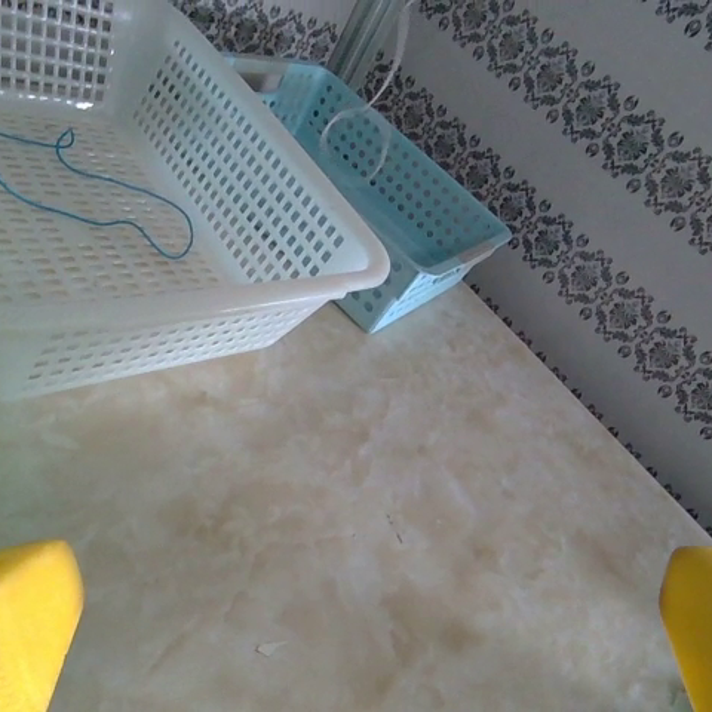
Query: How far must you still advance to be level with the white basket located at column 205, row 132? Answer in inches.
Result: 16.6
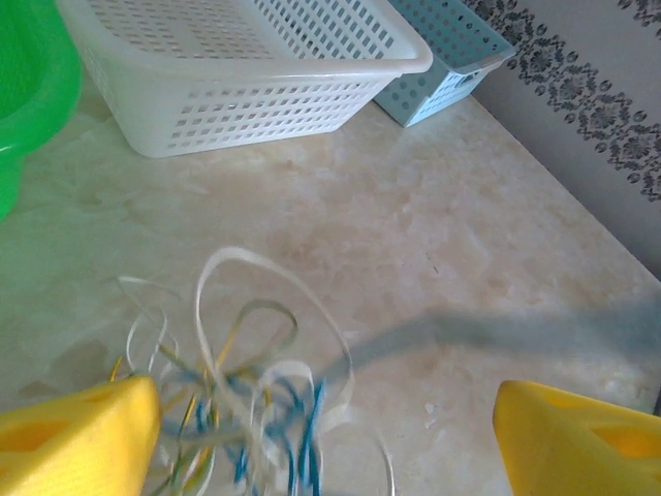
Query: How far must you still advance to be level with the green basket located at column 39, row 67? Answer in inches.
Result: 4.7
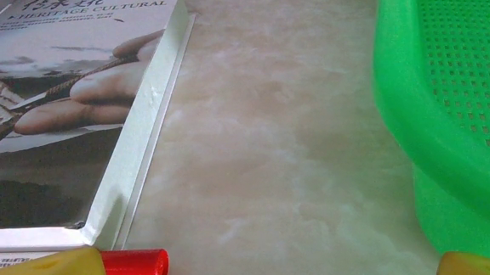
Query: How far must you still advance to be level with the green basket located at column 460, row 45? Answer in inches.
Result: 8.3
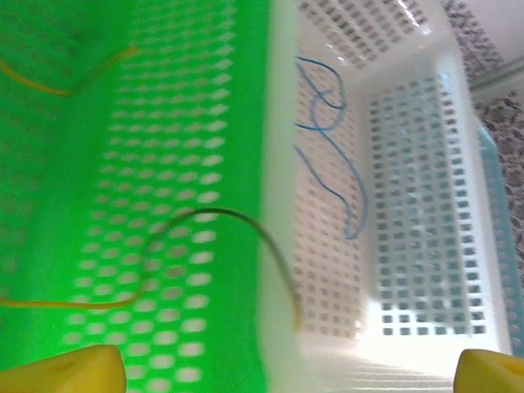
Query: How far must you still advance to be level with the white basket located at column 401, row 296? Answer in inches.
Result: 8.3
